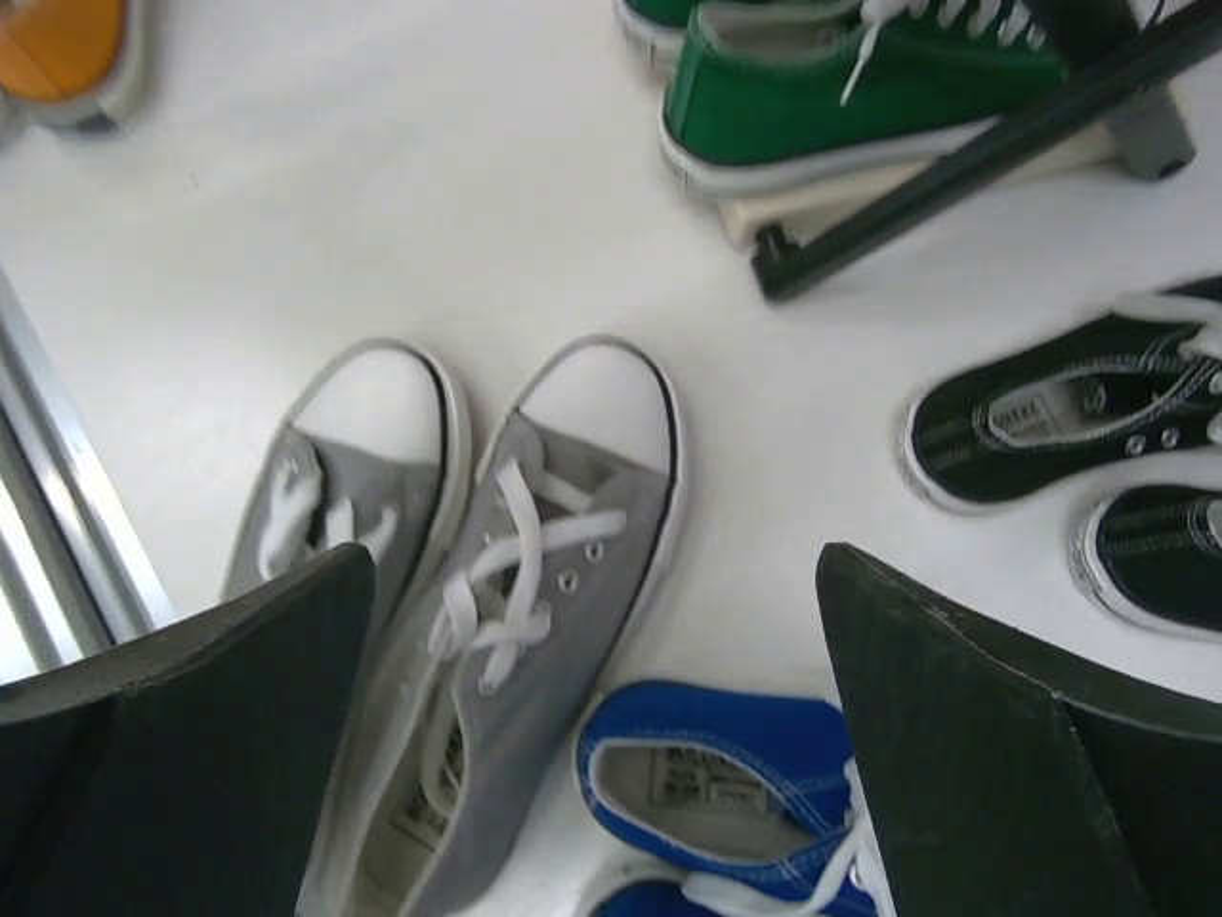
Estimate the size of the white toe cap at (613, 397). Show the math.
Physical size ≈ 5.9 cm
Edges: (544, 370), (670, 420)
Size in the image = √((670 - 544)² + (420 - 370)²) = 136 px
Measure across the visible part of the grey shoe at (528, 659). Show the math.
Physical size ≈ 7.7 cm
Edges: (423, 602), (591, 693)
Size in the image = √((591 - 423)² + (693 - 602)²) = 191 px
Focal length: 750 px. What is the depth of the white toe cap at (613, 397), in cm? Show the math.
Depth = focal length · physical size / size in the image = 750 · 5.9 / 136 = 32.5 cm
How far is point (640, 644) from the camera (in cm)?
33.3
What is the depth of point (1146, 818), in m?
0.061
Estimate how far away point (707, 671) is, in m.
0.330
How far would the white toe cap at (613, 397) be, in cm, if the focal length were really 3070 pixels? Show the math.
Depth = focal length · physical size / size in the image = 3070 · 5.9 / 136 = 133.2 cm
